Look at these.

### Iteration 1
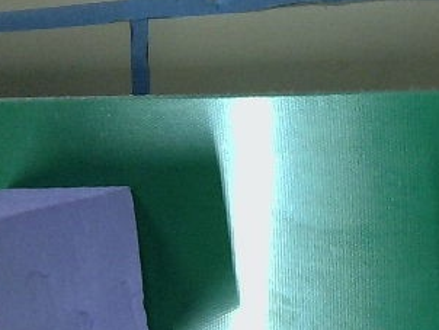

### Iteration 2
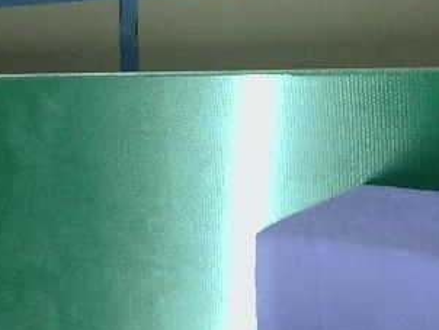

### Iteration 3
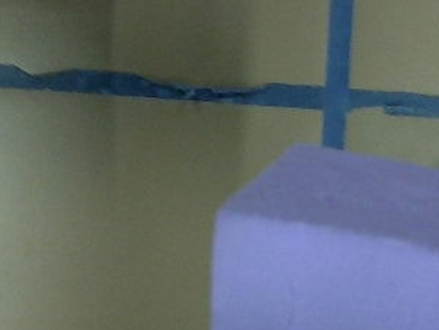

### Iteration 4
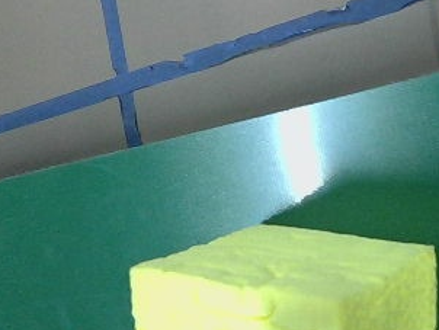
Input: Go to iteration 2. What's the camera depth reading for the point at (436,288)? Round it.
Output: It's roughly 12 centimetres from the lens.
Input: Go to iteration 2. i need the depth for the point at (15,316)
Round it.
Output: About 25 centimetres from the camera.
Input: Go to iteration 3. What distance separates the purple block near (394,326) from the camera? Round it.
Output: I'd estimate 11 centimetres.
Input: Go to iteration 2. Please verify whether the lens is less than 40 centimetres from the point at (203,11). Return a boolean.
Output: true
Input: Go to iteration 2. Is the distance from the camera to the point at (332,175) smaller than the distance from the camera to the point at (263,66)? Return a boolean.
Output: true
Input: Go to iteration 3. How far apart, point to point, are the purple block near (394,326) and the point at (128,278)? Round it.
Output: ~22 centimetres
